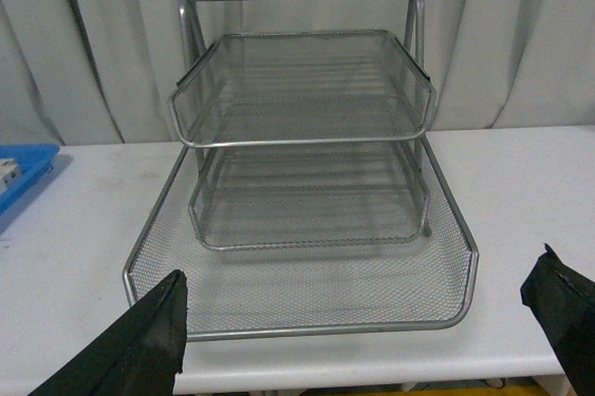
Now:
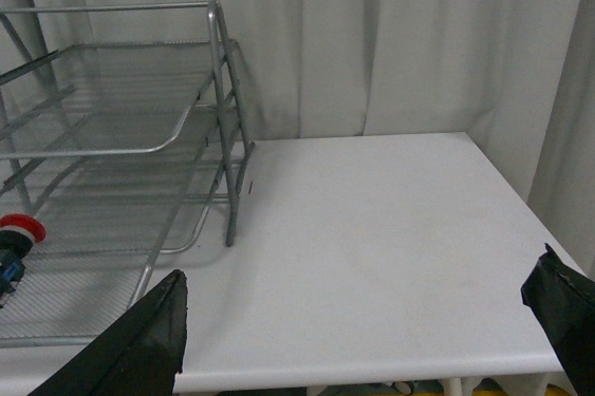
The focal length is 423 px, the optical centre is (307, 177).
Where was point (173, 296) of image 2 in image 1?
on the gripper
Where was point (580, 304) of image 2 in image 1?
on the gripper
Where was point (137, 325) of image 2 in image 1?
on the gripper
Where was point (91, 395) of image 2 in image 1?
on the gripper
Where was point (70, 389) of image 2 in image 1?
on the gripper
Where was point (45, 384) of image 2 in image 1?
on the gripper
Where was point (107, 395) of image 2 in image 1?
on the gripper
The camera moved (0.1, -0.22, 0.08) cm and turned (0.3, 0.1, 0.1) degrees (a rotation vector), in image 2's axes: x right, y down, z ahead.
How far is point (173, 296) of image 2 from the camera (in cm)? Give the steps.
Match in image 1: it moves with the camera, so can't triangulate
Estimated depth ≈ 9.1 cm
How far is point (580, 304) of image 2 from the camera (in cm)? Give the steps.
Match in image 1: it moves with the camera, so can't triangulate
Estimated depth ≈ 8.2 cm
